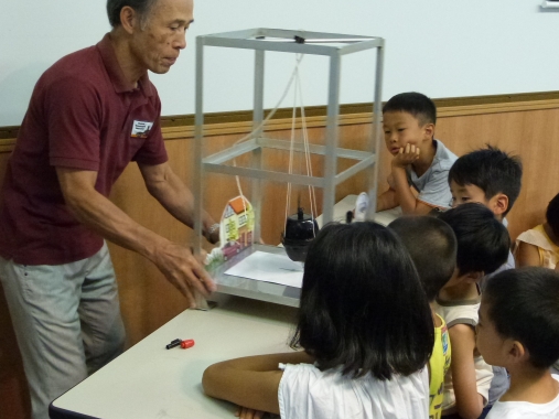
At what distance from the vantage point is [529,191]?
10.9 feet

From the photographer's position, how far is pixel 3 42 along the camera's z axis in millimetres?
2075

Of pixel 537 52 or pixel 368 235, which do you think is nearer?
pixel 368 235

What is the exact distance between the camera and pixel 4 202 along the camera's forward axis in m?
1.92

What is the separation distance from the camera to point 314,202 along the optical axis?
2.05 m

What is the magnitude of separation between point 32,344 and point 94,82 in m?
0.69

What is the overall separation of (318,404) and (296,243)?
60 centimetres

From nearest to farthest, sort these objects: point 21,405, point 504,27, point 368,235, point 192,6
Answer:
point 368,235 < point 192,6 < point 21,405 < point 504,27

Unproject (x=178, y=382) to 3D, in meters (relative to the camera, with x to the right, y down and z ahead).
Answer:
(-0.20, 0.34, 1.49)

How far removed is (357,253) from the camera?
1.25 metres

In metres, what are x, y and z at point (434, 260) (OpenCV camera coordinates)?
(0.31, 0.10, 1.48)

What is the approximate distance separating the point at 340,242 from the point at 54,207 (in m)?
0.90

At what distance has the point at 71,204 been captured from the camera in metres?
1.74

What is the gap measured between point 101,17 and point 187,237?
0.78m

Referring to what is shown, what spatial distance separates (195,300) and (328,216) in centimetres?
39

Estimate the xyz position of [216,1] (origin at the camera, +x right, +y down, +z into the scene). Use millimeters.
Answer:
(-201, -665, 2392)

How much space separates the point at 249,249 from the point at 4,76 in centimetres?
84

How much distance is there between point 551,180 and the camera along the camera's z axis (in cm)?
336

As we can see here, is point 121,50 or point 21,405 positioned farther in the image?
point 21,405

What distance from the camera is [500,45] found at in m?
3.07

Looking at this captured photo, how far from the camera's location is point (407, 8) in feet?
9.24

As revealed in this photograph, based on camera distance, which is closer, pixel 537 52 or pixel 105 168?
pixel 105 168

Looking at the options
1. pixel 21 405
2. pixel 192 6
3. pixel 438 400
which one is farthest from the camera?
pixel 21 405
